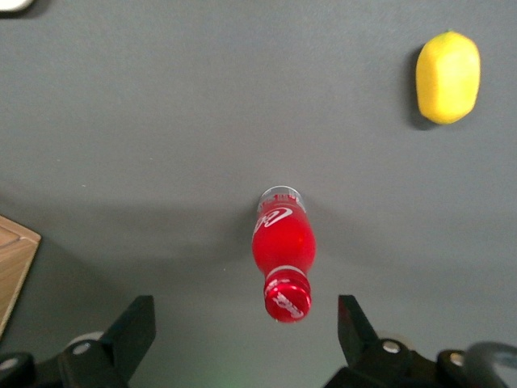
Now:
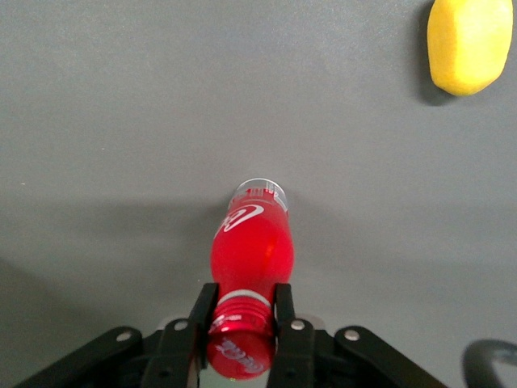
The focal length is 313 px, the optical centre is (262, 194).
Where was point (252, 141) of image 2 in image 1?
[273, 156]
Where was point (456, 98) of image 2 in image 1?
[438, 125]
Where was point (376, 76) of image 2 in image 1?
[374, 105]
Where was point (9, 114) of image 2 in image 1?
[76, 129]
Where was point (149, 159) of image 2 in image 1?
[187, 168]
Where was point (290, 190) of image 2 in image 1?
[305, 196]
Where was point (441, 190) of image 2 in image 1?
[427, 199]
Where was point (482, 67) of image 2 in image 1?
[457, 104]
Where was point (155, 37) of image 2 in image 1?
[198, 71]
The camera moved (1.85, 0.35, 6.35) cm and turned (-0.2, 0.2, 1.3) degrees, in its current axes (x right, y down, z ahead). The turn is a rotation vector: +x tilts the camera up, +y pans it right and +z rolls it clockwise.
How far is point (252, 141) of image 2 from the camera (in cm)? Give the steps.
Same point in image 1: (273, 156)
Lens distortion: small
Corrected for the turn = (273, 156) rotated by (0.2, -0.2, -1.3) degrees = (271, 155)
Disparity in x = 271 − 252 = 19 px
Pixels from centre = 271 − 262 = 9 px
Depth = (focal length × move right − pixels from centre × move ahead) ÷ disparity = (313 × 1.85 − 9 × 6.35) ÷ 19 = (579.05 − 57.15) ÷ 19 = 521.9 ÷ 19 = 27.5 cm
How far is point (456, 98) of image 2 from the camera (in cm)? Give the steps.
Same point in image 1: (438, 125)
Lens distortion: small
Corrected for the turn = (438, 125) rotated by (0.2, -0.2, -1.3) degrees = (435, 120)
Disparity in y = 120 − 98 = 22 px
Pixels from centre = 120 − 194 = -74 px
Depth = (focal length × move down − pixels from centre × move ahead) ÷ disparity = (313 × 0.35 − (-74) × 6.35) ÷ 22 = (109.55 − (-469.9)) ÷ 22 = 579.45 ÷ 22 = 26.3 cm
